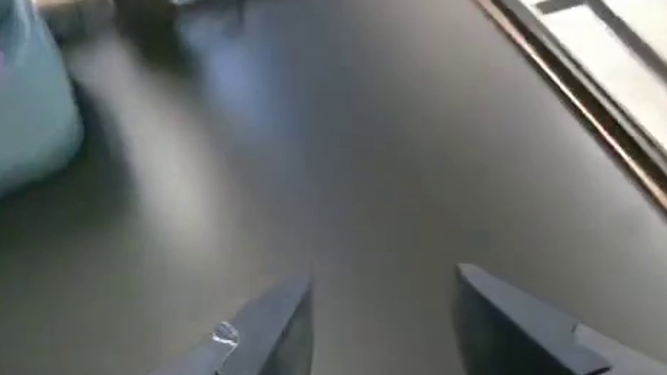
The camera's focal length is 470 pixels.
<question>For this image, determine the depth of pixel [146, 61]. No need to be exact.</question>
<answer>approximately 53 cm</answer>
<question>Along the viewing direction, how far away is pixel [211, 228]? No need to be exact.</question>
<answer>approximately 41 cm</answer>
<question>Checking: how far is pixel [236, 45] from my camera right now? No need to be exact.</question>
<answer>approximately 54 cm</answer>
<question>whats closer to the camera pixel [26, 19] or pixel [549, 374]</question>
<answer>pixel [549, 374]</answer>
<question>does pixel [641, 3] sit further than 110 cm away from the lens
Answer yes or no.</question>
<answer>yes</answer>
